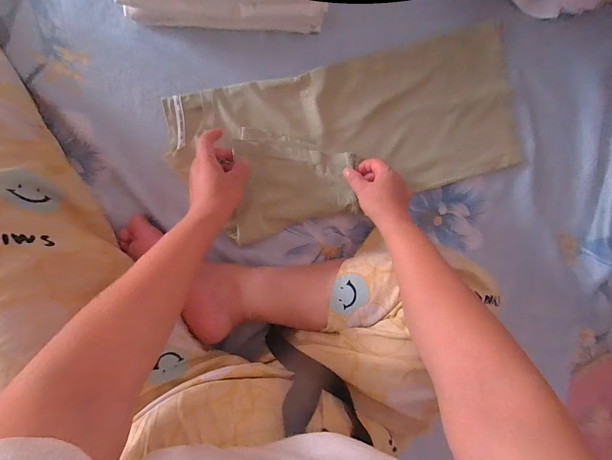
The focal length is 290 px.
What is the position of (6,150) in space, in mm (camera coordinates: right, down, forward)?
(-341, -90, 335)

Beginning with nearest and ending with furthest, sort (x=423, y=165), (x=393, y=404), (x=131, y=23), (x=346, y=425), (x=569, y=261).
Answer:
(x=346, y=425)
(x=393, y=404)
(x=131, y=23)
(x=423, y=165)
(x=569, y=261)

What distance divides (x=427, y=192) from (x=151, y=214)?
444 millimetres

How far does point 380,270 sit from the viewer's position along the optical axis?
39.2 centimetres

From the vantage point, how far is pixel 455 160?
1.655 feet

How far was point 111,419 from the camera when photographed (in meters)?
0.230

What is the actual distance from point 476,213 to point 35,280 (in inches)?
24.65

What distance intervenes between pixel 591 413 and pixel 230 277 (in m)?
0.774

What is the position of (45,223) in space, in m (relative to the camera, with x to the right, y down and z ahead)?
(-0.290, -0.008, 0.327)

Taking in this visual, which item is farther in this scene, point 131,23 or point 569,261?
point 569,261

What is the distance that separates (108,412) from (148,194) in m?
0.287

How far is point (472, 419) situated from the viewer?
244 mm

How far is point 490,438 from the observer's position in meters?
0.224

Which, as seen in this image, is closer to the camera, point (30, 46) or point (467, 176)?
point (30, 46)

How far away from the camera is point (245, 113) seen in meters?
0.440

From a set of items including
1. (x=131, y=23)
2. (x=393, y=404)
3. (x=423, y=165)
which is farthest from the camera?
(x=423, y=165)

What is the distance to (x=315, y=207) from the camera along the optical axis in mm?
466

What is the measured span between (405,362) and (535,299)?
38.9 centimetres

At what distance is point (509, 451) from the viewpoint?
210 millimetres

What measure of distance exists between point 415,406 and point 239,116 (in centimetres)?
46.0

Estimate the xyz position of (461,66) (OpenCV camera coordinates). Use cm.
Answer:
(26.0, -27.3, 48.9)

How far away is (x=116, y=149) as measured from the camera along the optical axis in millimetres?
414

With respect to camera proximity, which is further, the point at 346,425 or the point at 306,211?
the point at 306,211
